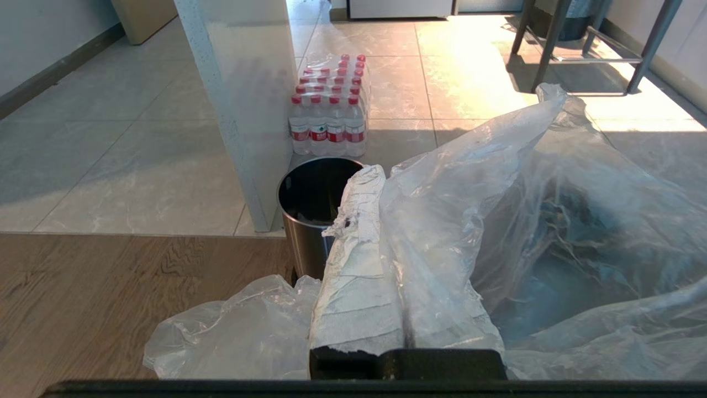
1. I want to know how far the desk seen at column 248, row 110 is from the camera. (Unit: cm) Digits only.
83.8
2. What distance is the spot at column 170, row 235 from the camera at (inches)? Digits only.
40.0
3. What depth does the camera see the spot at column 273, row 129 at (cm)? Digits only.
103.8
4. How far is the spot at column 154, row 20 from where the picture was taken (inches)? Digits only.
87.1
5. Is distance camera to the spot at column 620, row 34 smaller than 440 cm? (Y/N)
Y
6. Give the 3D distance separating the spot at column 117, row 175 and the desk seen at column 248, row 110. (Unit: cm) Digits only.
69.4
